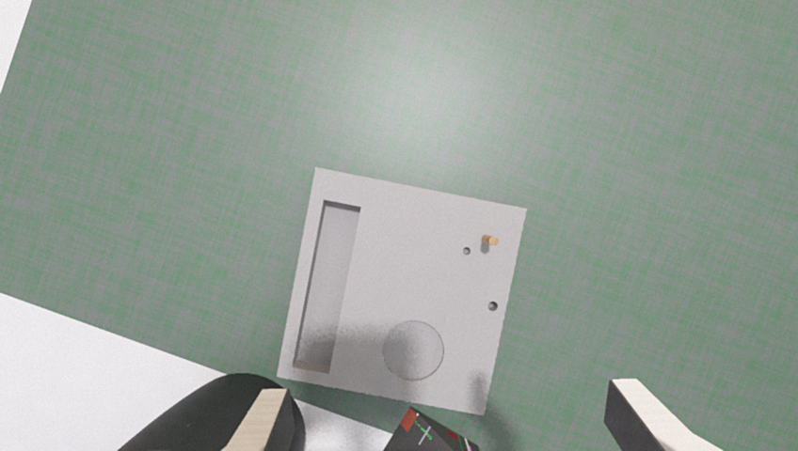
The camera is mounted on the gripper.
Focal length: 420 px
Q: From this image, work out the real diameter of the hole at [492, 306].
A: About 0.6 cm.
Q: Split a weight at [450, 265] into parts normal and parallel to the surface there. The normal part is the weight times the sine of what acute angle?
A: About 90°.
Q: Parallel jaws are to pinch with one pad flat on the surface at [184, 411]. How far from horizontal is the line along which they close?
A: About 2°.
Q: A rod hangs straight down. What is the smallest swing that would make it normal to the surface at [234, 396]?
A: About 86°.
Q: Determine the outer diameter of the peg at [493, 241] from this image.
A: About 0.5 cm.
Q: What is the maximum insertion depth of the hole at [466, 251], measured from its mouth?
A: About 0.5 cm.
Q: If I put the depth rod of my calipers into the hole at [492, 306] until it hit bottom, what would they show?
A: About 0.9 cm.
